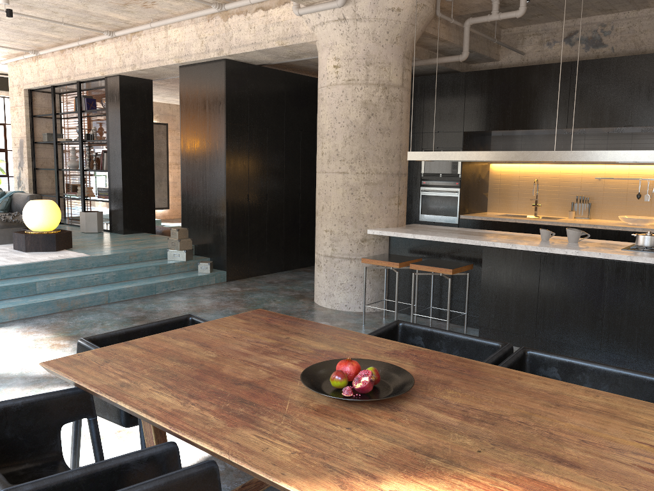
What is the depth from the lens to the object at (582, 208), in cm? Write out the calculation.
Opposite edges: (581, 195), (581, 217)
Physical span parallel to the image plane ≈ 31.5 cm
Span in pixels = 217 - 195 = 22 px
Focal length ≈ 570 px
Distance from the camera = focal length · physical span / span in pixels = 570 · 31.5 / 22 = 816.1 cm
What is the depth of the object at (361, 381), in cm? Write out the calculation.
Opposite edges: (363, 369), (363, 394)
Physical span parallel to the image plane ≈ 9.1 cm
Span in pixels = 394 - 369 = 25 px
Distance from the camera = focal length · physical span / span in pixels = 570 · 9.1 / 25 = 207.5 cm
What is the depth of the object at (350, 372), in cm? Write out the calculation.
Opposite edges: (340, 360), (355, 376)
Physical span parallel to the image plane ≈ 8.4 cm
Span in pixels = √((355 - 340)² + (376 - 360)²) = 22 px
Distance from the camera = focal length · physical span / span in pixels = 570 · 8.4 / 22 = 217.6 cm
